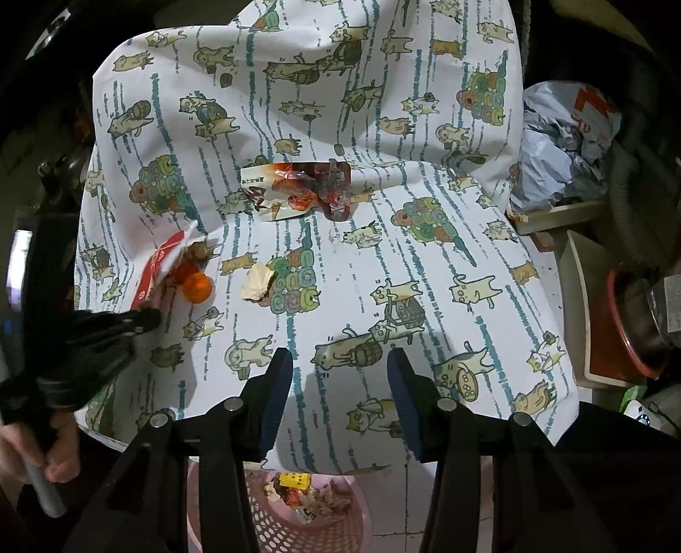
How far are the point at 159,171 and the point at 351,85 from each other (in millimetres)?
220

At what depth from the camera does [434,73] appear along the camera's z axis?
0.218m

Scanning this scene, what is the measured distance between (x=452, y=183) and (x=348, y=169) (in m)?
0.157

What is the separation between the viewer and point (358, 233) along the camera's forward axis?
270mm

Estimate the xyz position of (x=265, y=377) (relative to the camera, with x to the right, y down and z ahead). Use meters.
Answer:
(-0.029, 0.035, 0.095)

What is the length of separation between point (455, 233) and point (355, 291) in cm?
12.9

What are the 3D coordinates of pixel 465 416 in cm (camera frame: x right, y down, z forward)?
(3.9, 4.1, 6.8)

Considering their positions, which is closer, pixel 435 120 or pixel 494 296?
pixel 494 296

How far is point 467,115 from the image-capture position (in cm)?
24.7

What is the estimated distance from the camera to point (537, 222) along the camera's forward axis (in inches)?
15.88

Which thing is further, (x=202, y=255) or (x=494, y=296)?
(x=202, y=255)

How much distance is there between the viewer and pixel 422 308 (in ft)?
0.692

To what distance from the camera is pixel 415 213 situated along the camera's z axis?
0.917 ft

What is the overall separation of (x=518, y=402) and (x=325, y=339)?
16.4cm

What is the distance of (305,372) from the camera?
0.620 ft

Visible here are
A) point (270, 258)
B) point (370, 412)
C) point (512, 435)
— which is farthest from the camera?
point (270, 258)

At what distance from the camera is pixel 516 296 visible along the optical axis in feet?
0.672

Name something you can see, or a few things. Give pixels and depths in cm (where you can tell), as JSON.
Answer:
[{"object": "small torn paper scrap", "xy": [257, 283], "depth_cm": 23.7}, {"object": "pink perforated basket", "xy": [340, 528]}, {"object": "cat-print cloth", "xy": [340, 128], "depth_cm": 27.4}, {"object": "crumpled snack wrapper", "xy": [298, 192], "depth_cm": 26.1}, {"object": "orange ball", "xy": [198, 287], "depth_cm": 23.3}]
